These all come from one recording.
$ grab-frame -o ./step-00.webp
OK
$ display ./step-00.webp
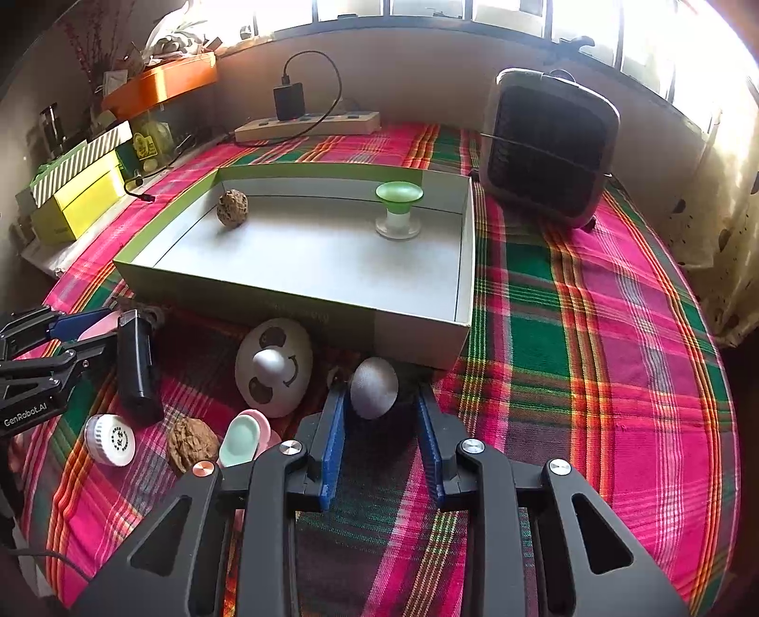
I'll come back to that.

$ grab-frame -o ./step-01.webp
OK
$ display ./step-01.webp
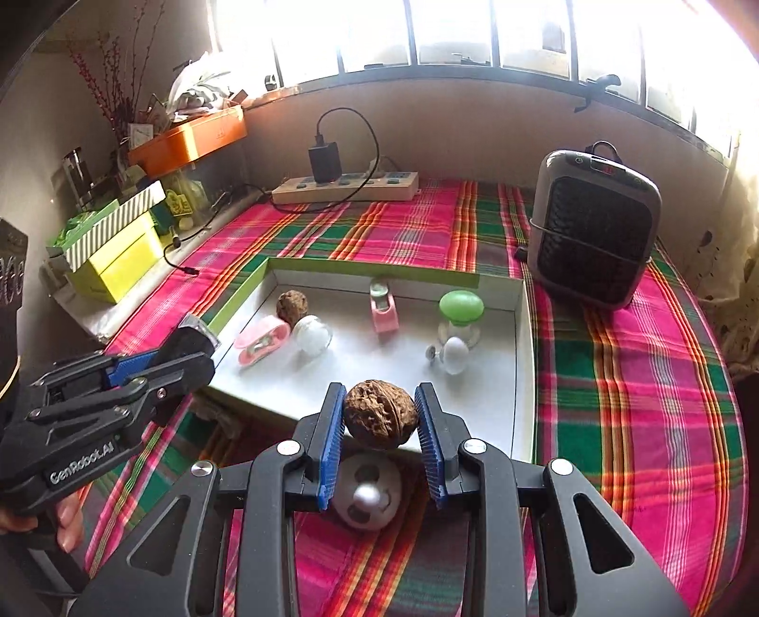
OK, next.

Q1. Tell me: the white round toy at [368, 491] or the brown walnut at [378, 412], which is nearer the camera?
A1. brown walnut

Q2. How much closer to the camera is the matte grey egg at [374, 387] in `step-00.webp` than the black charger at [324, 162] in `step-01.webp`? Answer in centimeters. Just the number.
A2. 32

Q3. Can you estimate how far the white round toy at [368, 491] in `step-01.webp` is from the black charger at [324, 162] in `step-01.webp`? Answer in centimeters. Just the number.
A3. 47

